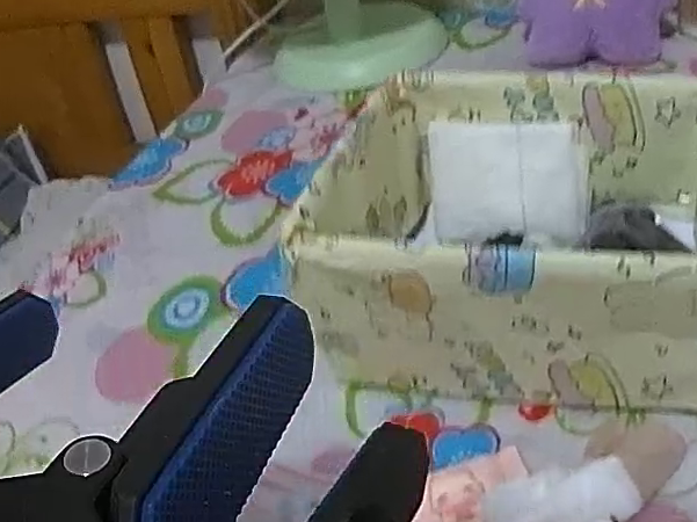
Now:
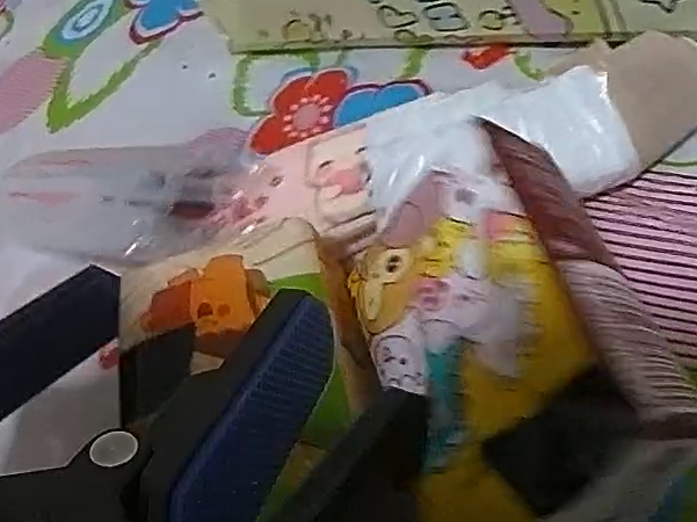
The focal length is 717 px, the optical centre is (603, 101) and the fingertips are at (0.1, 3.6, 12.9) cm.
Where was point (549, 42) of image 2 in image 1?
[577, 406]
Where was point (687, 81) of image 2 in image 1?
[669, 448]
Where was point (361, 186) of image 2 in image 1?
[473, 515]
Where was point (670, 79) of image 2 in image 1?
[663, 458]
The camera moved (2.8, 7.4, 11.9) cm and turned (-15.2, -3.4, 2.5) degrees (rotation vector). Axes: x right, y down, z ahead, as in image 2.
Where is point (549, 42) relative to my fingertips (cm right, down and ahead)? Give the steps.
In image 1: (577, 406)
Lens distortion: too large to triangulate
Estimated depth ≈ 22.2 cm
Right of the camera = (x - centre x) × depth / focal length = (549 - 603) × 22.2 / 717 = -1.7 cm
Down from the camera = (y - centre y) × depth / focal length = (42 - 101) × 22.2 / 717 = -1.8 cm
Offset = (right, down, depth) - fingertips = (-1.7, -1.8, 22.2) - (0.1, 3.6, 12.9) = (-1.8, -5.4, 9.3) cm
Would the fingertips close on that exact spot? no
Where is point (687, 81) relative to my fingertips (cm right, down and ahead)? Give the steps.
In image 1: (669, 448)
Lens distortion: too large to triangulate
Estimated depth ≈ 18.9 cm
Right of the camera = (x - centre x) × depth / focal length = (687 - 603) × 18.9 / 717 = 2.2 cm
Down from the camera = (y - centre y) × depth / focal length = (81 - 101) × 18.9 / 717 = -0.5 cm
Offset = (right, down, depth) - fingertips = (2.2, -0.5, 18.9) - (0.1, 3.6, 12.9) = (2.1, -4.1, 6.0) cm
Would the fingertips close on that exact spot? no
